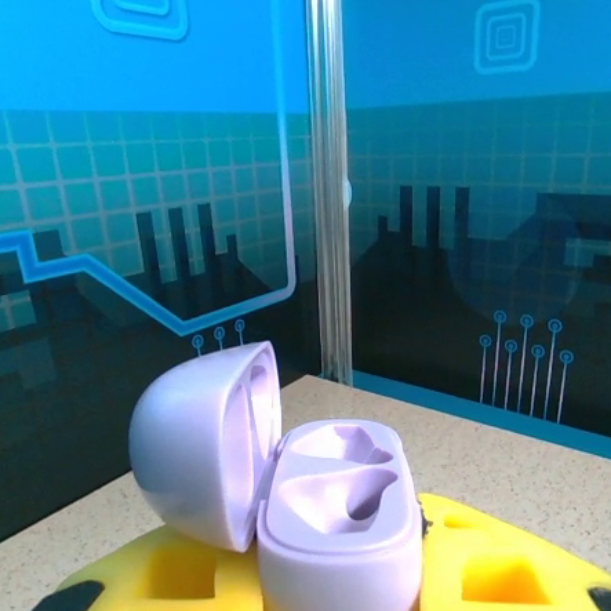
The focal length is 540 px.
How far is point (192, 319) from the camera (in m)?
0.683
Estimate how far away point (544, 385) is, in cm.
72.1
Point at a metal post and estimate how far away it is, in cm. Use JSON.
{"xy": [330, 193], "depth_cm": 81.4}
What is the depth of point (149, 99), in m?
0.586
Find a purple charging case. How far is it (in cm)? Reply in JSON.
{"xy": [339, 539], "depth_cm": 5.9}
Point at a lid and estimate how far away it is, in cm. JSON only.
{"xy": [202, 444], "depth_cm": 5.9}
